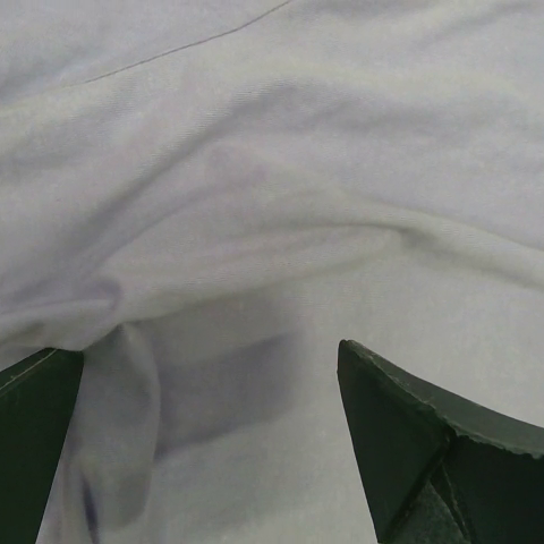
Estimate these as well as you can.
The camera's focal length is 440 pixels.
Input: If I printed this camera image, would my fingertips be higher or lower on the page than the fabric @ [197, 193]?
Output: Lower.
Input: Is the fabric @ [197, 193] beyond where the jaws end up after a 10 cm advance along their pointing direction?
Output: No.
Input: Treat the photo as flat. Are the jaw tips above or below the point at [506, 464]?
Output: Above.
